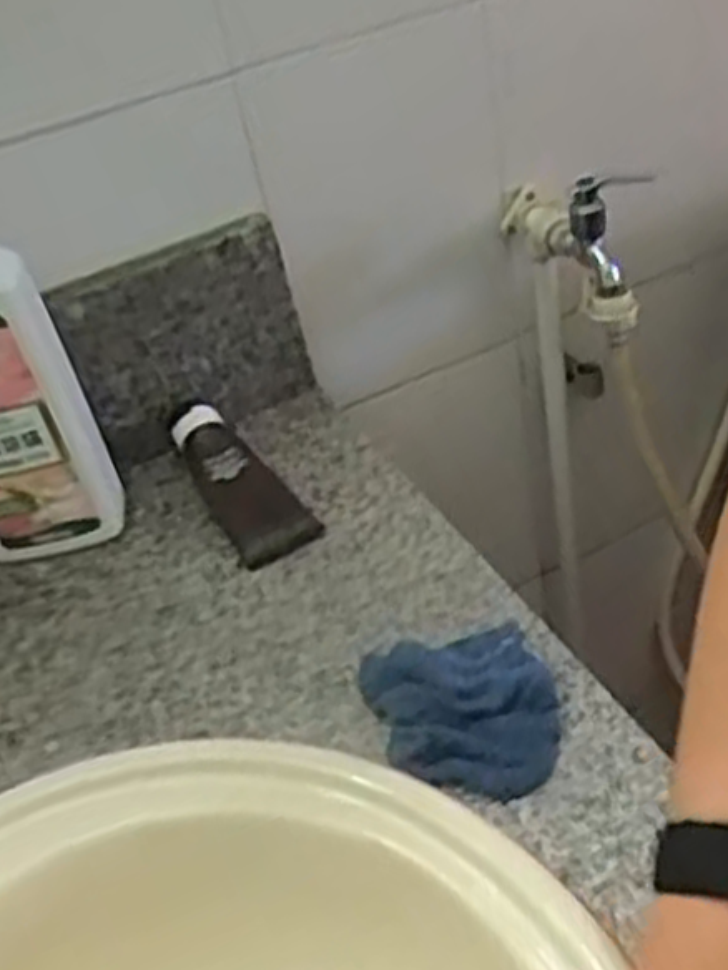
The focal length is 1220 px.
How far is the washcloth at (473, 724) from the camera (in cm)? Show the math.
Edge pixels: (364, 702), (562, 704)
Real size ≈ 11.5 cm
Size in the image = √((562 − 364)² + (704 − 702)²) = 198 px
Depth = focal length × real size ÷ size in the image = 1220 × 11.5 ÷ 198 = 70.9 cm
